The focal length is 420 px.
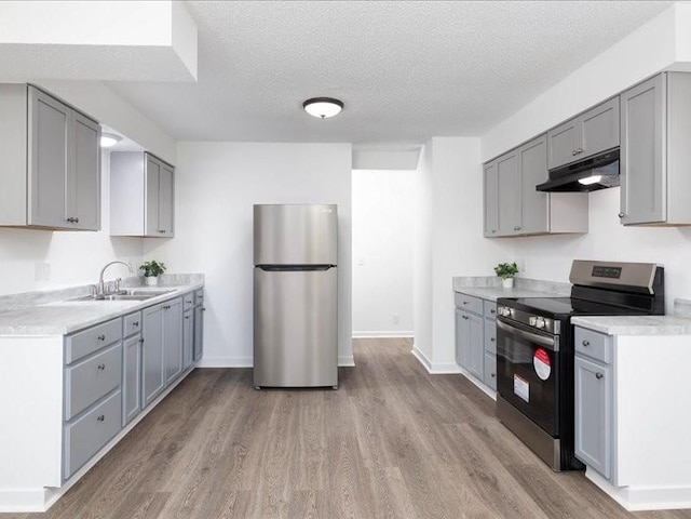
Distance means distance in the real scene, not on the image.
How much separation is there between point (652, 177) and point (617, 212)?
2.38 feet

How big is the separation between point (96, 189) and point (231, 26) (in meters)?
1.51

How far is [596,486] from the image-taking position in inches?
87.3

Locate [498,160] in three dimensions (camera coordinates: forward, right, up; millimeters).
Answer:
(3994, 1449, 937)

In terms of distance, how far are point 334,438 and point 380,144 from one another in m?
3.07

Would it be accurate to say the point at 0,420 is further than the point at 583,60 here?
No

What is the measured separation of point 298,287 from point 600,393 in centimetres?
242

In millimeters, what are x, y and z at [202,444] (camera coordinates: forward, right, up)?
(2707, -919, -1190)

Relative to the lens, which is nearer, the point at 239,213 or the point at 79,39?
the point at 79,39

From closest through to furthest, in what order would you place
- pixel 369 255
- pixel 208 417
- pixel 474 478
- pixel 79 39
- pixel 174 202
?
pixel 79 39
pixel 474 478
pixel 208 417
pixel 174 202
pixel 369 255

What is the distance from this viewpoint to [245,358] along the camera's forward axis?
178 inches

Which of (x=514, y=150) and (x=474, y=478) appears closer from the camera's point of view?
(x=474, y=478)

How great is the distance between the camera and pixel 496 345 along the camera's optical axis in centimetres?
321

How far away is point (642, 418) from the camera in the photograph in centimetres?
204

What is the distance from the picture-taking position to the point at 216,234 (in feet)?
14.8

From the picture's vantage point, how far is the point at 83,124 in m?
2.72

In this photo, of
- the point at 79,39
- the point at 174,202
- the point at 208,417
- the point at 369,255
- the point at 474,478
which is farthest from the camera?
the point at 369,255

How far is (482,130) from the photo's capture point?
13.5 feet

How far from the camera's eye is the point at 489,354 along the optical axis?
3506 millimetres

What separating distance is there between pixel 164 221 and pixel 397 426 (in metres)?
2.91

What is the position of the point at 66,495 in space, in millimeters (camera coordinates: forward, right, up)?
(2131, -1412, -1193)

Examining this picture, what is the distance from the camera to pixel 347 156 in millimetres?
4547

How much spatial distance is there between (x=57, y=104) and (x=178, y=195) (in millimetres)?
2071
